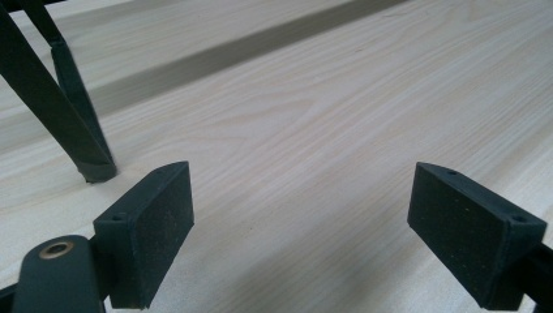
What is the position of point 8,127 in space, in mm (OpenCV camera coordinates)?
(-210, -23, 220)

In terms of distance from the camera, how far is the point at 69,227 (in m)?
0.160

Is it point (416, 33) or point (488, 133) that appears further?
point (416, 33)

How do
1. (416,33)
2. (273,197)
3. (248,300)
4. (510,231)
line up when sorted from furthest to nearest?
(416,33)
(273,197)
(248,300)
(510,231)

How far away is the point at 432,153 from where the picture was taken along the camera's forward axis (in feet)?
0.654

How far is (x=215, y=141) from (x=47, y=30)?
230 millimetres

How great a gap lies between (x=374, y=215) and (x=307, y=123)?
89 millimetres

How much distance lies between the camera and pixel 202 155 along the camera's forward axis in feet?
0.653

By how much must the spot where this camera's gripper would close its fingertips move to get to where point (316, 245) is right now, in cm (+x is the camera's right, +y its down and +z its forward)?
(1.2, 4.1, 4.0)

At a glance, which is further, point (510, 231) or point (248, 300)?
point (248, 300)

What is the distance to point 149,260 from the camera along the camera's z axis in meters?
0.070

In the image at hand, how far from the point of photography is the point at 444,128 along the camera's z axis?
0.708 ft

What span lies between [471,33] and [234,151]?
31.5cm

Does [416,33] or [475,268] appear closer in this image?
[475,268]

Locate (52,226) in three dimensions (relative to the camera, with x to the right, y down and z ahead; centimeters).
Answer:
(-12.8, 4.0, 16.0)

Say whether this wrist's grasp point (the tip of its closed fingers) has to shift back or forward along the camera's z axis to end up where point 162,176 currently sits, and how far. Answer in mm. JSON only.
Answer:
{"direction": "back", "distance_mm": 28}

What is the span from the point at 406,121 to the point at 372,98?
3.6 centimetres

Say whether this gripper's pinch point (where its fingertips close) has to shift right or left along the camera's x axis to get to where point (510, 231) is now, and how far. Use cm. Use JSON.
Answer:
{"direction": "right", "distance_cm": 4.3}

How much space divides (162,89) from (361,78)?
182 mm

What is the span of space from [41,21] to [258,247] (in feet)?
1.014

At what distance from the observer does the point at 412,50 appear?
298 mm

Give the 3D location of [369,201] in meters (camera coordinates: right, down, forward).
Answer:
(0.057, 0.027, 0.172)

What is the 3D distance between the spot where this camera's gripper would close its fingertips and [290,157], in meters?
0.084

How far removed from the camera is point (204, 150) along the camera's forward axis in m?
0.202

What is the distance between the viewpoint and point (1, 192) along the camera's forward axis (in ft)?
0.583

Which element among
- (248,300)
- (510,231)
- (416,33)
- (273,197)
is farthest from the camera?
(416,33)

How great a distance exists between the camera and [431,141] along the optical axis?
207 millimetres
